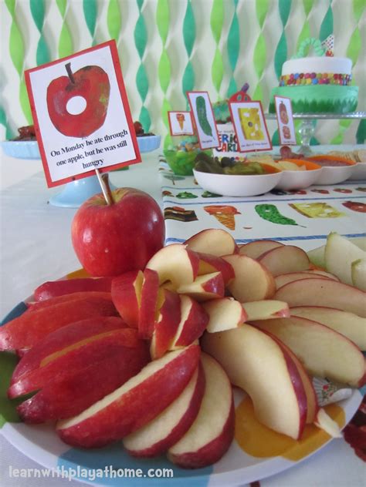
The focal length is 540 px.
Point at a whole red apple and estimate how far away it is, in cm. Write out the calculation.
Position in the image: (117, 232)
Edge pixels: (76, 254), (160, 209)
Apparent size = √((160 - 76)² + (254 - 209)²) = 95 px
Actual size ≈ 7.4 cm
Depth = focal length · actual size / apparent size = 540 · 7.4 / 95 = 42.1 cm
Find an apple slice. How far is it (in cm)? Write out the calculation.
Position in the image: (132, 401)
Edge pixels: (69, 444), (198, 356)
Apparent size = √((198 - 69)² + (444 - 356)²) = 156 px
Actual size ≈ 8.7 cm
Depth = focal length · actual size / apparent size = 540 · 8.7 / 156 = 30.1 cm
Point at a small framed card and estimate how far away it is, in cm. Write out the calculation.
Position in the image: (82, 115)
Edge pixels: (80, 52), (85, 176)
Apparent size = √((85 - 80)² + (176 - 52)²) = 124 px
Actual size ≈ 9.9 cm
Depth = focal length · actual size / apparent size = 540 · 9.9 / 124 = 43.1 cm
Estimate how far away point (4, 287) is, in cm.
45.4
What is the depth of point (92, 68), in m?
0.417
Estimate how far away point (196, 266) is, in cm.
34.1
